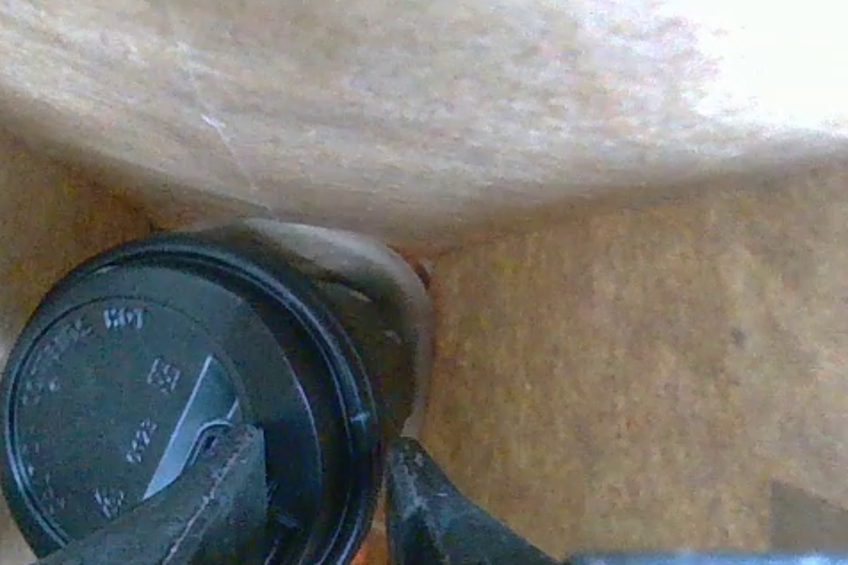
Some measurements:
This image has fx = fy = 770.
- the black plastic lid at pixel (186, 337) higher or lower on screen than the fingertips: higher
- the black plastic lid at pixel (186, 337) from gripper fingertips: 0.034 meters
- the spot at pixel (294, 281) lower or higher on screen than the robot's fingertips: higher
